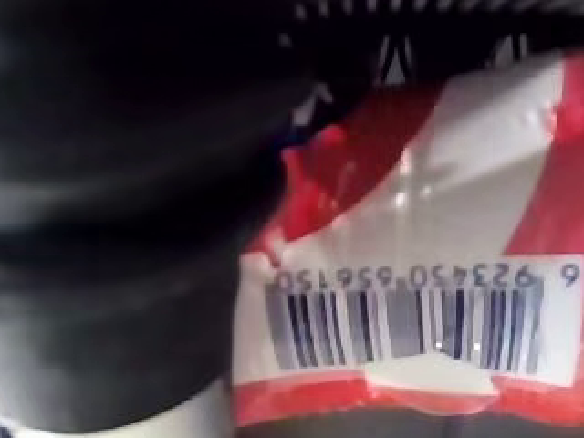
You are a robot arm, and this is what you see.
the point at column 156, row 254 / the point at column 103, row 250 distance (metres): 0.005
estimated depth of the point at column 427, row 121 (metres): 0.087
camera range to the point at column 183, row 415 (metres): 0.072
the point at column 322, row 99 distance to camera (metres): 0.096
